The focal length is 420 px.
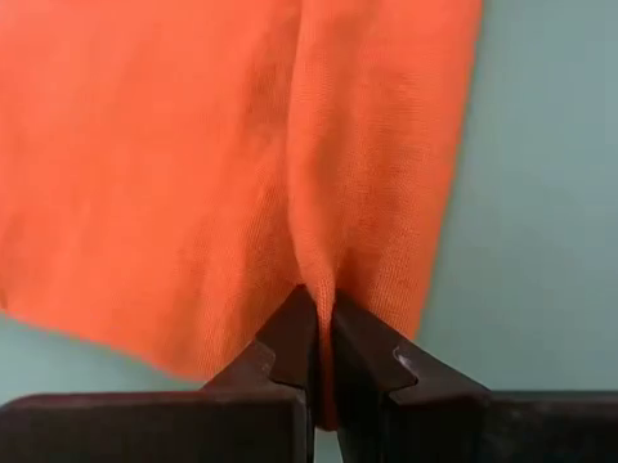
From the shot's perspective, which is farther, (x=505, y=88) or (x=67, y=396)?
(x=505, y=88)

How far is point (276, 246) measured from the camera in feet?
0.388

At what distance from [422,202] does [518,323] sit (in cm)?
4.0

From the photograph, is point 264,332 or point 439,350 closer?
point 264,332

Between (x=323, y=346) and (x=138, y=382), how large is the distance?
0.067 meters

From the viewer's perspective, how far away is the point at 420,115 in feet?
0.399

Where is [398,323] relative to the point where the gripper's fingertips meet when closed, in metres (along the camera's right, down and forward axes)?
(0.021, 0.004, 0.001)

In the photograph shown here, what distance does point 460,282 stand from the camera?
0.116 m

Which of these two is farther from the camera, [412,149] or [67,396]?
[412,149]

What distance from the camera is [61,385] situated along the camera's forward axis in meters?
0.126

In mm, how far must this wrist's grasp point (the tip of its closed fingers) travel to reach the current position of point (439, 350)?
35

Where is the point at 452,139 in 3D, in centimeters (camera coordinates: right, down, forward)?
(4.0, -2.6, 12.1)

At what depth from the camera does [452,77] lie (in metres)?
0.124

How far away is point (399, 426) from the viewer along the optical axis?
0.181 feet

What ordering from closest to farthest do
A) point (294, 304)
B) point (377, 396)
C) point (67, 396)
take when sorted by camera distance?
point (67, 396), point (377, 396), point (294, 304)

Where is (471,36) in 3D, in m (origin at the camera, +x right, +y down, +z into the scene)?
(0.048, -0.057, 0.126)

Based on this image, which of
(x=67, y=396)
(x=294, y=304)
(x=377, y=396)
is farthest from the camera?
(x=294, y=304)

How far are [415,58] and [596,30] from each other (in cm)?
5.2

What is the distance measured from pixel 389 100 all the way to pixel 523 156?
0.040m

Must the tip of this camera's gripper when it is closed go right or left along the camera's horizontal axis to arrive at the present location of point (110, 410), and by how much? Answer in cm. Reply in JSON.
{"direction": "left", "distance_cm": 1.9}

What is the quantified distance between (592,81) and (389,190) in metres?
0.065

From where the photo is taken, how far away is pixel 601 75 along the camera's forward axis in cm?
12.2

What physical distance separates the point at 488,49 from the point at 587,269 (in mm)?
69

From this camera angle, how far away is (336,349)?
0.085 metres

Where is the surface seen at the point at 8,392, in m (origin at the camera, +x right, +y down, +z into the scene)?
(-0.099, 0.053, 0.129)

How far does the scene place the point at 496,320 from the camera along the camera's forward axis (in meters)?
0.113
